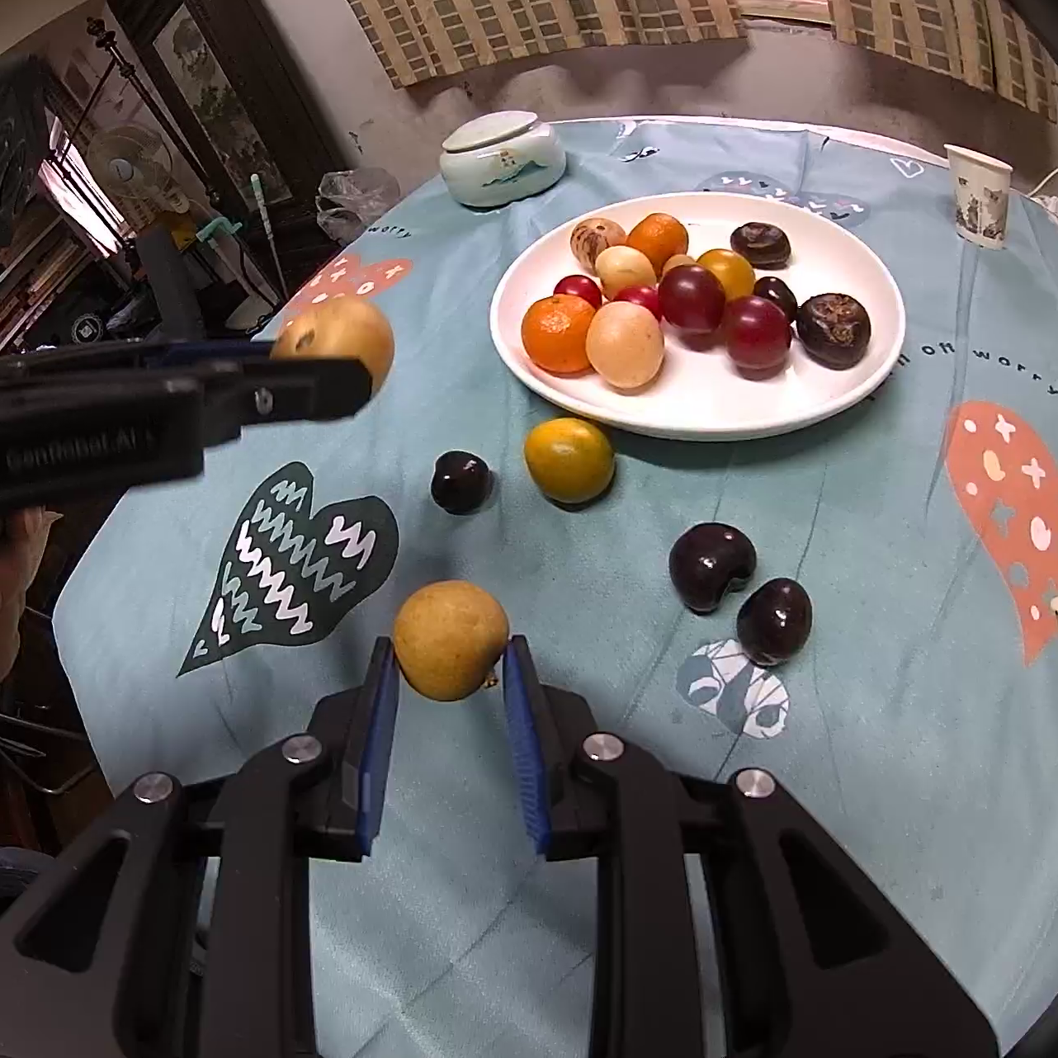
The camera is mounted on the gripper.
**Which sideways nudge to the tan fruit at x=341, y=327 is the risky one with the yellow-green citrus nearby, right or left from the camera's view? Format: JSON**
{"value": "right"}

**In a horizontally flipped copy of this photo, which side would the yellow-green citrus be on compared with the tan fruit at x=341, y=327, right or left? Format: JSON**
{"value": "left"}

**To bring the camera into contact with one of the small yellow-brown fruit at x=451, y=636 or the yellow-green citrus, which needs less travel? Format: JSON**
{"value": "the small yellow-brown fruit"}

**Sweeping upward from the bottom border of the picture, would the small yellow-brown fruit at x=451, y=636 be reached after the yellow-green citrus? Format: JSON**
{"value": "no"}

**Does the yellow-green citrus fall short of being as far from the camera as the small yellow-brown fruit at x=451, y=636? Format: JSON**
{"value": "no"}

